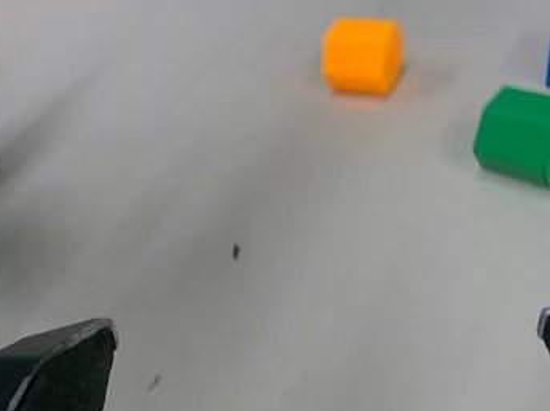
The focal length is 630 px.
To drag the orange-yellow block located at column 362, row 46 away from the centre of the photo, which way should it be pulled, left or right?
right
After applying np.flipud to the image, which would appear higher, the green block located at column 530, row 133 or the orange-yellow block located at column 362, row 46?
the green block
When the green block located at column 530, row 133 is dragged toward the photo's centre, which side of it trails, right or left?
right
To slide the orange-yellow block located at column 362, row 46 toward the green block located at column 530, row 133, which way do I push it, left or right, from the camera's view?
right
